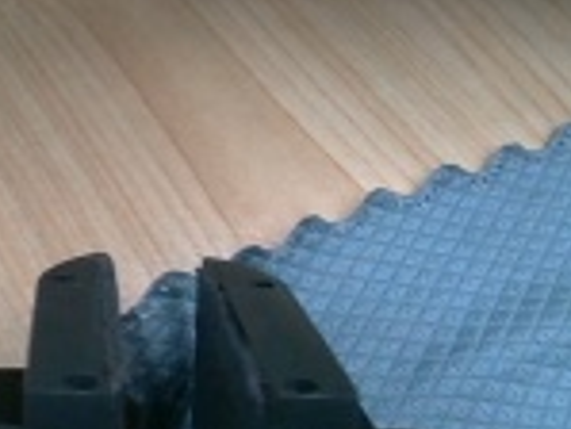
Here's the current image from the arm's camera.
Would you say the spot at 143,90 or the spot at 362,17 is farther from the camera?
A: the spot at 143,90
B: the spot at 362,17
B

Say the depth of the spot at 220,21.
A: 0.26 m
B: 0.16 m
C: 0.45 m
B

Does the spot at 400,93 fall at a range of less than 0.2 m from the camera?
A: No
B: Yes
B

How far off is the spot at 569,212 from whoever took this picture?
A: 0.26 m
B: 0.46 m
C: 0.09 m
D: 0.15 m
D

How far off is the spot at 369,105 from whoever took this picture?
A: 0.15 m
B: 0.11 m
A

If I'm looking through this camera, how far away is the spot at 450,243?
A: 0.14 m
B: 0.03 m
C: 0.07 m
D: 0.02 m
A

